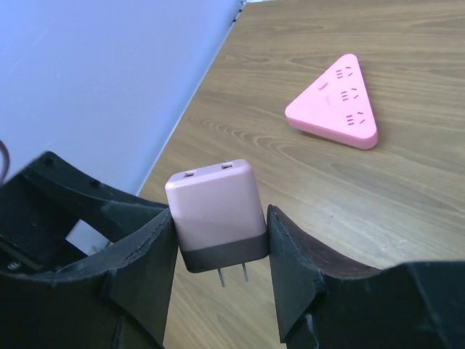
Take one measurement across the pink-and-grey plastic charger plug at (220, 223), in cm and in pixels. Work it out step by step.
Physical size: about 3.9 cm
Opposite edges: (177, 235), (263, 213)
Size in the image = sqrt((263 - 177)^2 + (235 - 213)^2) = 89 px
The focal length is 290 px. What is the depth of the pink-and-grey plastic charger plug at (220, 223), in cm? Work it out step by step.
Distance = focal length * physical size / size in the image = 290 * 3.9 / 89 = 12.7 cm
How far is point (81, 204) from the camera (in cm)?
19.3
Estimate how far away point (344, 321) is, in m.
0.05
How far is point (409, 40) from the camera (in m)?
0.41
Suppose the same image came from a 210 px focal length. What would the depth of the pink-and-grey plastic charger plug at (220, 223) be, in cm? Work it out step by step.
Distance = focal length * physical size / size in the image = 210 * 3.9 / 89 = 9.2 cm
